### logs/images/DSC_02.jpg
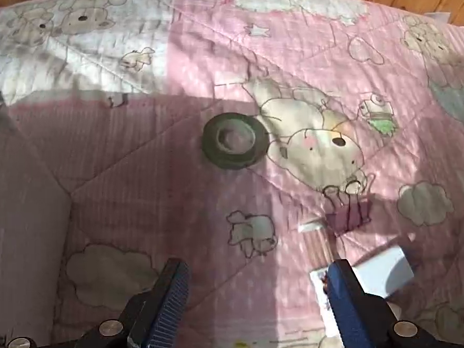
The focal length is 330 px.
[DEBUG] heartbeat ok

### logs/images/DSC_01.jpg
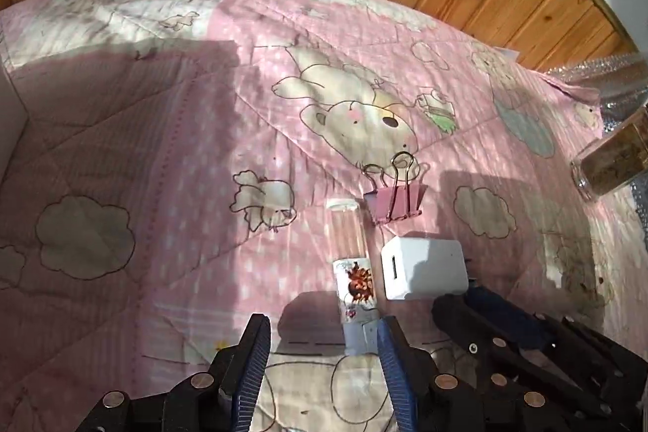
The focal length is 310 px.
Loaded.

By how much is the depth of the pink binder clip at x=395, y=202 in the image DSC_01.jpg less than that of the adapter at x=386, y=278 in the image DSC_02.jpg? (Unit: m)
0.034
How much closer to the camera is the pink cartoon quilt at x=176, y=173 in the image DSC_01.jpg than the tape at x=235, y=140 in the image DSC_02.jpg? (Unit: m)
0.108
